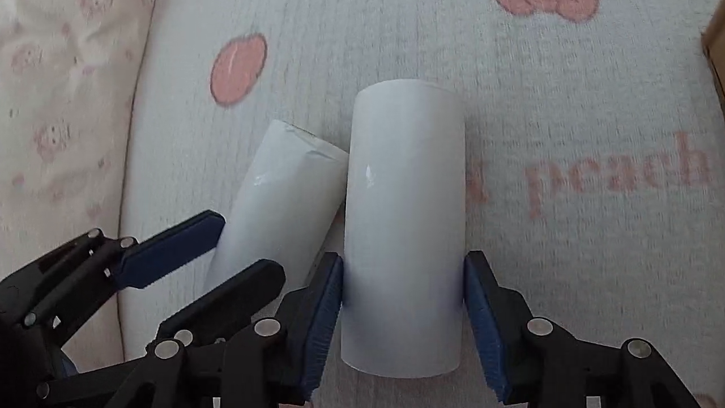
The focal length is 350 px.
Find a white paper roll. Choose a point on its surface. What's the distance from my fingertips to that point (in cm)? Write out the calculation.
Where the fingertips would meet: at (402, 260), depth ≈ 12.9 cm
White paper roll: at (402, 314), depth ≈ 10.0 cm
Forward = object depth - fingertip depth = 10.0 - 12.9 = -2.9 cm
Right of the fingertips ≈ 0.0 cm
Down from the fingertips ≈ 0.9 cm
Total distance = √(forward² + right² + down²) = √((-2.9)² + 0.0² + 0.9²) = 3.0 cm
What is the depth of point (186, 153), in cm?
20.1
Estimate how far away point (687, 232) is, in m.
0.10
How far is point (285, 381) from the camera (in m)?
0.06
